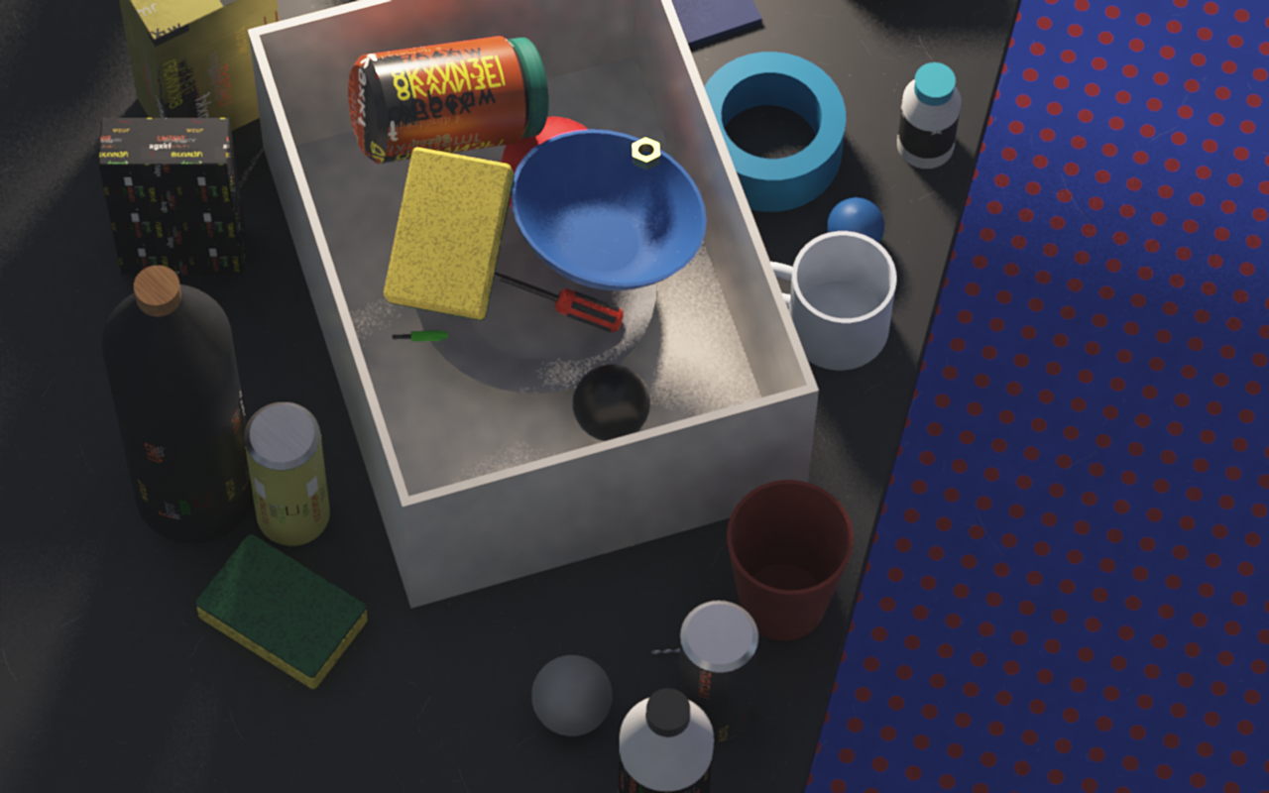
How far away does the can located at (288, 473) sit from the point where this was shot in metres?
2.87
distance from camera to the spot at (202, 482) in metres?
2.90
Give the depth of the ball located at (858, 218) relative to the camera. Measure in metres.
3.07
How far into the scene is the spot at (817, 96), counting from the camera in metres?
3.11
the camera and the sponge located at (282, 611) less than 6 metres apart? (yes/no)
Yes
